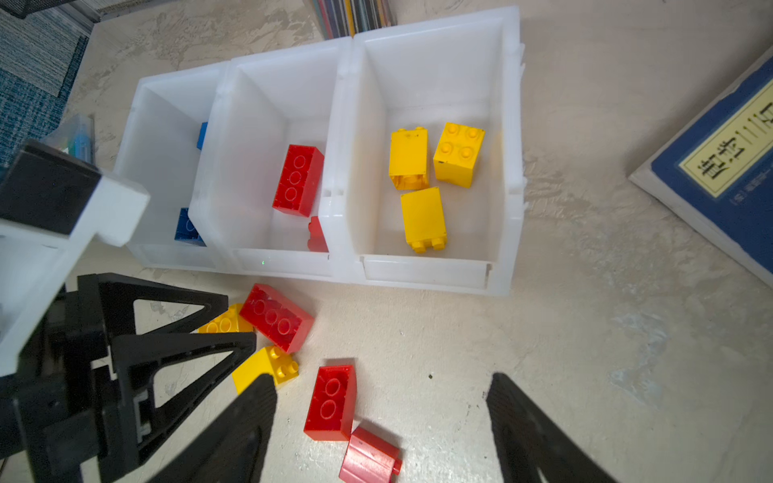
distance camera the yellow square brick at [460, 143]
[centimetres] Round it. I'd estimate 21 centimetres.
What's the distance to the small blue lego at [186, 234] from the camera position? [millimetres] About 272 millimetres.
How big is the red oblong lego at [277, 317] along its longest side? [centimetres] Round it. I'd guess 7 centimetres.
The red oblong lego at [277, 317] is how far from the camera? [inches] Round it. The red oblong lego at [277, 317] sits about 10 inches away.
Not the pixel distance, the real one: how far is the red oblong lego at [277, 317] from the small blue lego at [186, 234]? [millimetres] ~125 millimetres
